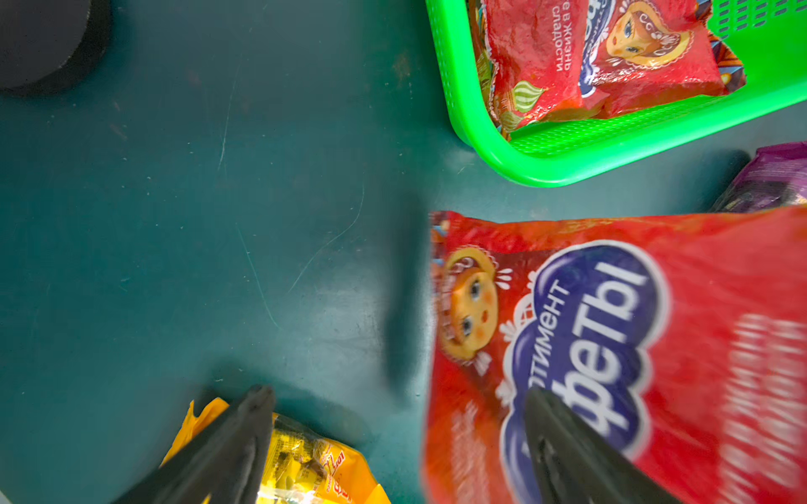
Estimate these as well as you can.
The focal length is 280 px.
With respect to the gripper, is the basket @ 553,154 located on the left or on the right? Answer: right
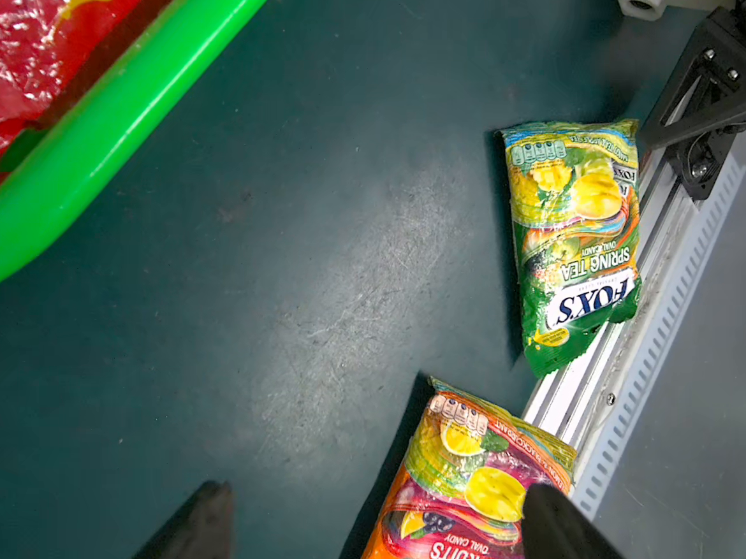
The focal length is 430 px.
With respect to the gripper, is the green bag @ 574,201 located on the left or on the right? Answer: right
